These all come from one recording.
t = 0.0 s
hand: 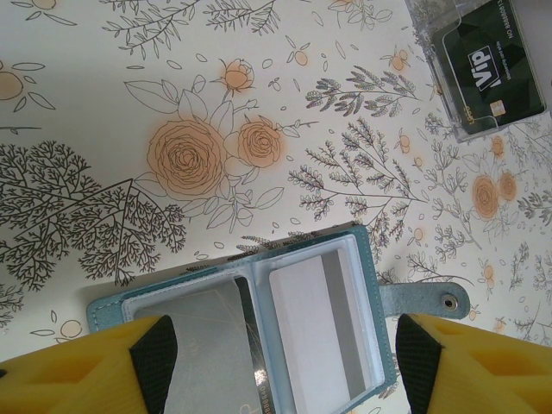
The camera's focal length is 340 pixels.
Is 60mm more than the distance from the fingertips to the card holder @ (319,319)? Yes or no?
no
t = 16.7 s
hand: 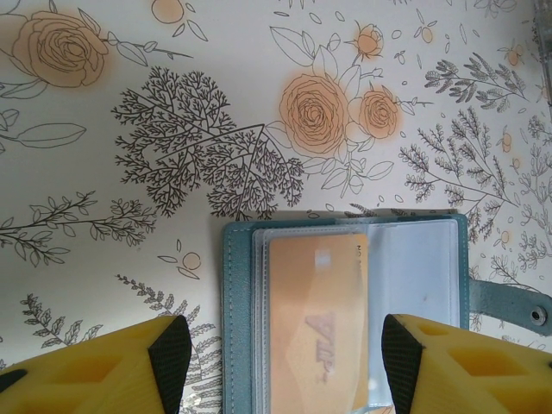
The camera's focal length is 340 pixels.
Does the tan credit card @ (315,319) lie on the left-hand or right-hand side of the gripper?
right
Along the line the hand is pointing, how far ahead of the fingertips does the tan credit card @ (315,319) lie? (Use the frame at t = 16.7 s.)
45mm
